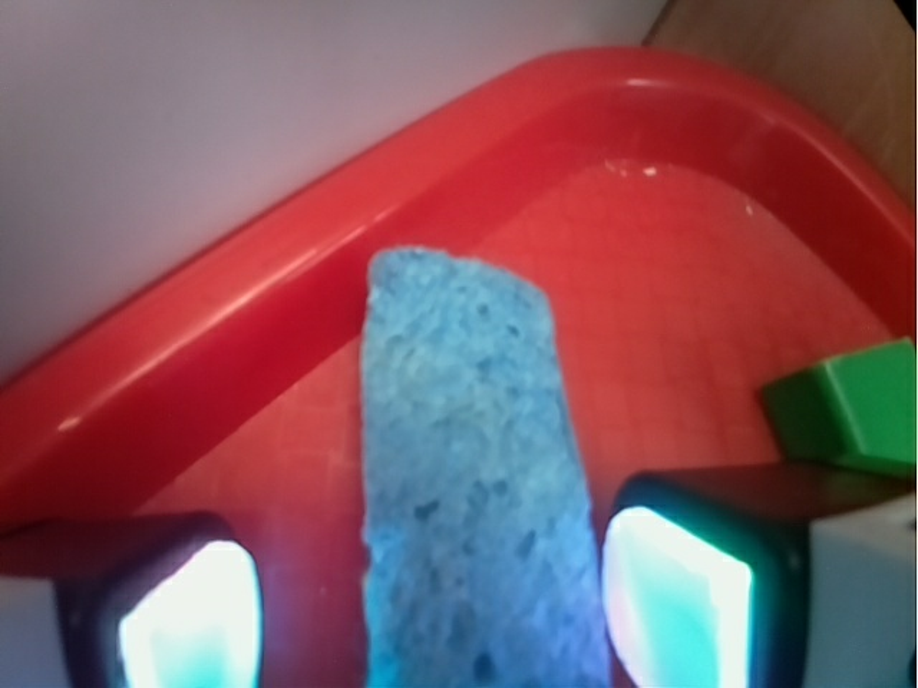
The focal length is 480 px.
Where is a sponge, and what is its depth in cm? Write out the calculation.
Position in the image: (468, 472)
Opposite edges: (363, 470), (583, 466)
Size in pixels = sqrt((583 - 363)**2 + (470 - 466)**2) = 220 px
Physical size ~ 2.6 cm
Distance = focal length * physical size / size in pixels = 480 * 2.6 / 220 = 5.7 cm
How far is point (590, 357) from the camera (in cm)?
8.4
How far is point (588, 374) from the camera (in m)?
0.082
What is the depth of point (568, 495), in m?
0.054
